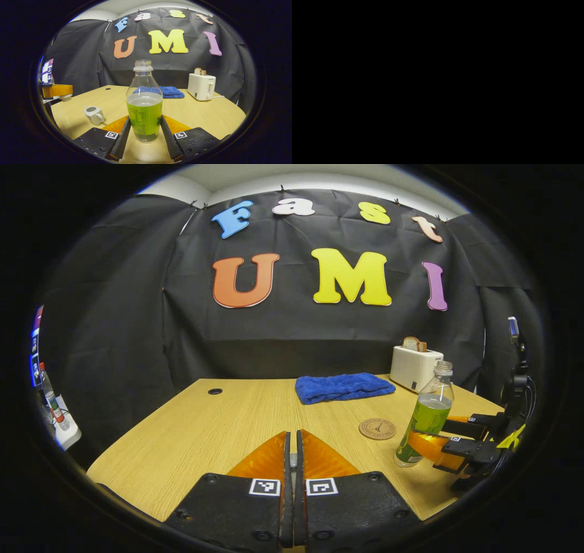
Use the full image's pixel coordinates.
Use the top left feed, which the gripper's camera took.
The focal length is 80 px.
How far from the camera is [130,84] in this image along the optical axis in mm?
751

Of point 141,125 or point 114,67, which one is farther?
point 114,67

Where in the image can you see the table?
[205, 116]

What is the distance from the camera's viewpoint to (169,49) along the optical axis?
21.27 inches

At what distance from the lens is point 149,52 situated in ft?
2.036

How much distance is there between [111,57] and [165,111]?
93.0 centimetres

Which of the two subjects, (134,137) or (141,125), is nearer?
(141,125)

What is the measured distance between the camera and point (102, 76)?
0.907m

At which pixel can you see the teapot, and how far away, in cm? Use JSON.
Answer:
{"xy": [93, 115], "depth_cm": 15.7}

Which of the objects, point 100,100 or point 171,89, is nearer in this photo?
point 100,100

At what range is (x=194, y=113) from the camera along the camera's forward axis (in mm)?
237

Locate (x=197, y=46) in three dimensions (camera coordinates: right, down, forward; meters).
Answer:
(0.432, -0.361, 0.422)

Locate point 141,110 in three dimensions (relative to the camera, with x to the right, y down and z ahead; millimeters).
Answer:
(-7, 41, 93)

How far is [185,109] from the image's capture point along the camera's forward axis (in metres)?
0.274

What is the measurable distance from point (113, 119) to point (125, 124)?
161 mm

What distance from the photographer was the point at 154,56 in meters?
0.604

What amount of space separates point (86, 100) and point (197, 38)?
1028 mm

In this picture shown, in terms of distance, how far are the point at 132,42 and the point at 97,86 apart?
33.42 inches

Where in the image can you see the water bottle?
(144, 107)

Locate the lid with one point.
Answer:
(65, 97)

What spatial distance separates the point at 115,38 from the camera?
787 millimetres
